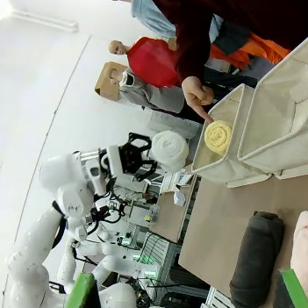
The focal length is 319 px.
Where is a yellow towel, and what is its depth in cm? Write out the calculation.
Pixel: (218, 136)
Edges: (213, 151), (222, 121)
Apparent size = sqrt((222 - 213)^2 + (151 - 121)^2) = 31 px
Physical size ≈ 7.8 cm
Depth = focal length * physical size / apparent size = 319 * 7.8 / 31 = 80.3 cm
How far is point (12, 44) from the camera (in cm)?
400.8
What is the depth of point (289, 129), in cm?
74.8
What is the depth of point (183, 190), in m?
2.181
